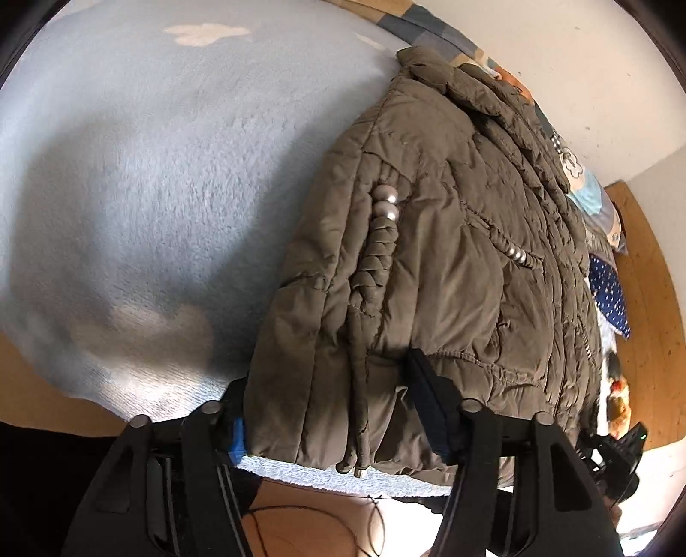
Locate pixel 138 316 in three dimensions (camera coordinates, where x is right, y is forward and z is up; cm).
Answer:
(-8.3, 8.4, -1.2)

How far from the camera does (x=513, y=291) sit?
6.00 inches

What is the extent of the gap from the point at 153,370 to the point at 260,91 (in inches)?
7.47

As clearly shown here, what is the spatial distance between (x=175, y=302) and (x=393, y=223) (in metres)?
0.10

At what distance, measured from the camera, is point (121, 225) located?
8.7cm

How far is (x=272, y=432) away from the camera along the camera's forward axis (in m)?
0.07

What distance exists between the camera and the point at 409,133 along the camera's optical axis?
0.485 feet

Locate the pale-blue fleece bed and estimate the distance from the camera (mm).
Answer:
(172, 172), 105 mm

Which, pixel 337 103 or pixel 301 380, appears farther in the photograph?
pixel 337 103

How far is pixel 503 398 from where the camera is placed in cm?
12.0

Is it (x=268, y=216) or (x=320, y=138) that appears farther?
(x=320, y=138)

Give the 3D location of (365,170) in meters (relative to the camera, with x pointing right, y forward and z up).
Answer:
(0.011, 0.120, 0.056)

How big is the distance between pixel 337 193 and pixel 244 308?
0.06 m

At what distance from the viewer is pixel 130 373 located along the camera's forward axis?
0.252 feet

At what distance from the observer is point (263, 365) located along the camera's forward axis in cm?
8.2

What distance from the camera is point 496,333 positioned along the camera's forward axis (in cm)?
13.1

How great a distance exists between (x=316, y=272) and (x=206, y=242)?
5.5 cm

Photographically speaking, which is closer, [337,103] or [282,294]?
[282,294]
